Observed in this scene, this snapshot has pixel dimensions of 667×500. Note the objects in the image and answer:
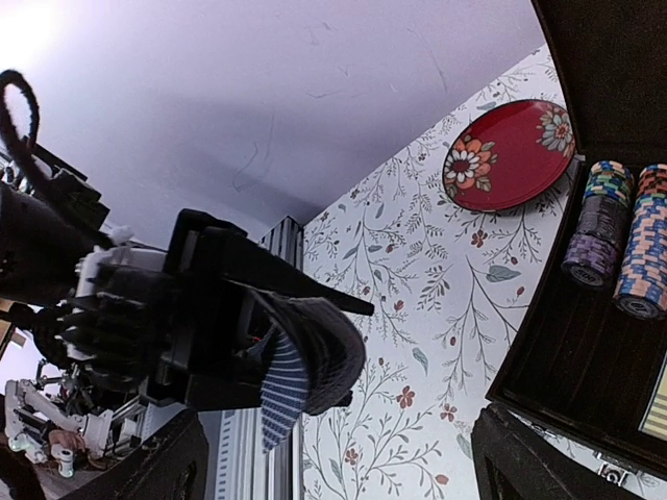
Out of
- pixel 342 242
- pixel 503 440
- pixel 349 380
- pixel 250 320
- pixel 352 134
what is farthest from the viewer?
pixel 352 134

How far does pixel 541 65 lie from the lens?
1.230 ft

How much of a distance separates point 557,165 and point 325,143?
1.243 feet

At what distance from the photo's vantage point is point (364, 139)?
0.569 meters

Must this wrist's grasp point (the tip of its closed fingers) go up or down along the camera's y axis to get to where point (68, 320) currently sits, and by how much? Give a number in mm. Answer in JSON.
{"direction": "up", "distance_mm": 33}

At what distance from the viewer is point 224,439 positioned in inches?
17.06

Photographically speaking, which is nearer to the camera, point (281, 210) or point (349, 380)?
point (349, 380)

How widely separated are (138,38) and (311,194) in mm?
405

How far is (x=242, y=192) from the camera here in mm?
631

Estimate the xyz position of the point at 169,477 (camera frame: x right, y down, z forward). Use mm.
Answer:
(-43, 59, 72)

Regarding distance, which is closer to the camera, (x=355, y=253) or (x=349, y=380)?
(x=349, y=380)

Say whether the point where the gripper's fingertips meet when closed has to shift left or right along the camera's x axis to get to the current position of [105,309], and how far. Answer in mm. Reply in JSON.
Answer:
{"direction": "left", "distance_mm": 61}

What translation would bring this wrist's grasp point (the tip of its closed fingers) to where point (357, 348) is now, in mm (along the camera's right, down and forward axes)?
(7, -14, 37)

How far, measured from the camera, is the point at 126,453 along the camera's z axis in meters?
0.668

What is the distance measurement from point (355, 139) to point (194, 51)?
0.296 metres

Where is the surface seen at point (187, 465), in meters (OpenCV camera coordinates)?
(-0.041, 0.060, 0.080)

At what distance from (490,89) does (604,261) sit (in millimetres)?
341

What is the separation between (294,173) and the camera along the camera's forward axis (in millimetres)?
608

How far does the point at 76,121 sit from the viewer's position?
492 millimetres

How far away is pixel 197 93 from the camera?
494mm

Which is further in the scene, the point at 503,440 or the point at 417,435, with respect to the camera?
the point at 417,435

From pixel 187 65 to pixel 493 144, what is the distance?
1.461ft

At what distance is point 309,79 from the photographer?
1.627ft

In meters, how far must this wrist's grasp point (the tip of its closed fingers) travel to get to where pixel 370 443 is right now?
0.229

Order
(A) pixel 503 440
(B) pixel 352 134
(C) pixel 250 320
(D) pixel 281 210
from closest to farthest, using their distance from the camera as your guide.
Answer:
(A) pixel 503 440
(C) pixel 250 320
(B) pixel 352 134
(D) pixel 281 210

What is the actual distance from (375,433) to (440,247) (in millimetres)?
194

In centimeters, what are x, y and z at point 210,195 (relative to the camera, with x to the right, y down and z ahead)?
(-23.3, -9.8, 63.0)
